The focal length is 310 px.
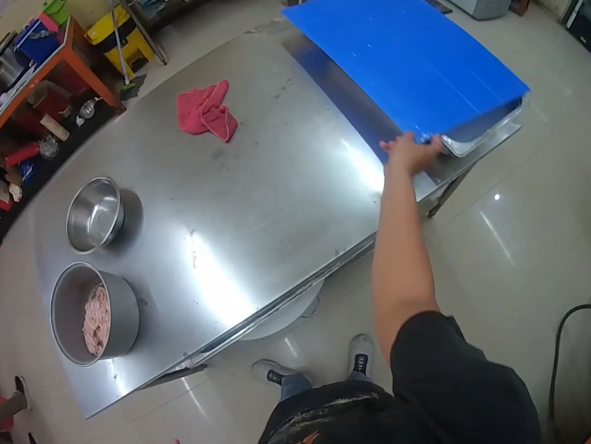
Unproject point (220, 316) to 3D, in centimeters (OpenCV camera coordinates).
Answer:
(-16.3, 20.0, 62.1)

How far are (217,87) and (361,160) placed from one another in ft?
1.58

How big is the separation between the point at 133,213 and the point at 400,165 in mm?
666

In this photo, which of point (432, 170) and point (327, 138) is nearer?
point (432, 170)

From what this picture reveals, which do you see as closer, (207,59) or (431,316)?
(431,316)

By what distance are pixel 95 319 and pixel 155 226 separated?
11.27 inches

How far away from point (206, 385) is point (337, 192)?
1.33 metres

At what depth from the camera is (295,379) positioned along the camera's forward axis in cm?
120.2

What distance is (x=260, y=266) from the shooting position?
2.116ft

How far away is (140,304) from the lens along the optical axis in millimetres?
656

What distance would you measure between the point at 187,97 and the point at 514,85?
0.93 m

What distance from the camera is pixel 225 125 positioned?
0.75 metres

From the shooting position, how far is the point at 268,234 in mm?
660

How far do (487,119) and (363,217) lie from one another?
0.37 m

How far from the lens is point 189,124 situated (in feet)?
2.58

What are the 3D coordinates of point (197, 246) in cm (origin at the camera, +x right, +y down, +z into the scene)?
(-22.7, 5.4, 68.2)

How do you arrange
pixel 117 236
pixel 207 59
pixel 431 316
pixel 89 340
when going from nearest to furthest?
pixel 431 316 → pixel 89 340 → pixel 117 236 → pixel 207 59

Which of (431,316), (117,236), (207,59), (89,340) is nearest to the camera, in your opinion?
(431,316)

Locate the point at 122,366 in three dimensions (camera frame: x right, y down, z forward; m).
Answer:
(-0.446, 0.355, 0.620)

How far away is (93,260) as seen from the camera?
72.2 centimetres

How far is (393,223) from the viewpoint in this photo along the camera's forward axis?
439mm

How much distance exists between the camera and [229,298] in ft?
2.08
